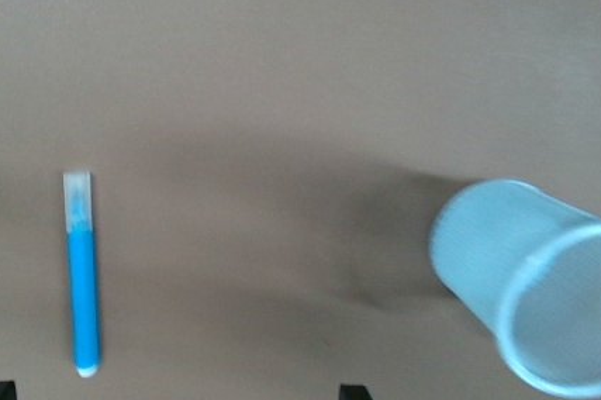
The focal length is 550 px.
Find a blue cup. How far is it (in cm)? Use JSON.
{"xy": [565, 282], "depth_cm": 32.6}
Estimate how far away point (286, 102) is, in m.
0.316
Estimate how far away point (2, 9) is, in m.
0.298
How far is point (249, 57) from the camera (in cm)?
30.8
